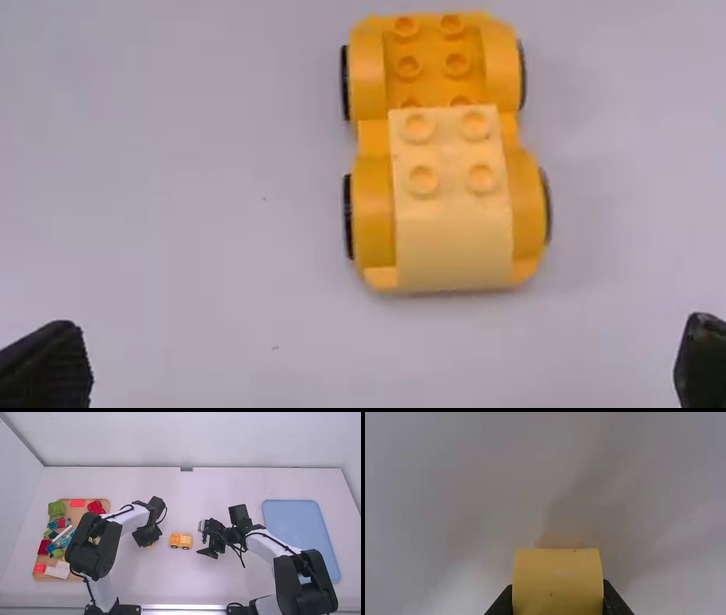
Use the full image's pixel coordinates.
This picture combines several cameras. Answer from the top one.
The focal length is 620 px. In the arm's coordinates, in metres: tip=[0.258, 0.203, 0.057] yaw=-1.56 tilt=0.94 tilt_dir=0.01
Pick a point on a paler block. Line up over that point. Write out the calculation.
Paler block: pixel (452, 216)
Spot straight below the gripper: (384, 400)
Gap right in the picture ≈ 0.018 m
Gap up in the picture ≈ 0.043 m
Picture right, in the arm's axes = (cos(yaw), sin(yaw)) = (cos(-1.56), sin(-1.56)) = (0.011, -1.000)
Picture up, in the arm's axes = (-sin(yaw), cos(yaw)) = (1.000, 0.011)
Move = gap right * picture right + gap up * picture up = 0.018 * (0.011, -1.000) + 0.043 * (1.000, 0.011) = (0.043, -0.018) m
Target = tip + move = (0.258, 0.203) + (0.043, -0.018) = (0.301, 0.185) m
Length of the move = sqrt(0.043^2 + (-0.018)^2) = 0.047 m
Lined up already (within 0.02 m)? 0.047 >= 0.02, so no
